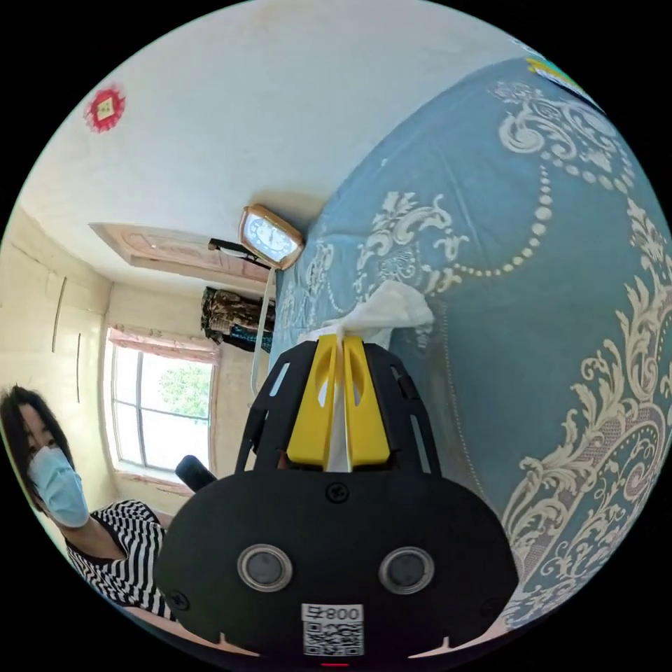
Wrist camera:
how far away is pixel (344, 179) from the camera in this shot
Round it.
Approximately 0.6 m.
how far away is pixel (232, 355) from the camera in this shot
Round it.
Approximately 3.2 m.
how far away is pixel (182, 451) from the camera in this shot
Round it.
Approximately 2.8 m.
how far away is pixel (249, 289) from the camera in this shot
Round it.
Approximately 2.3 m.
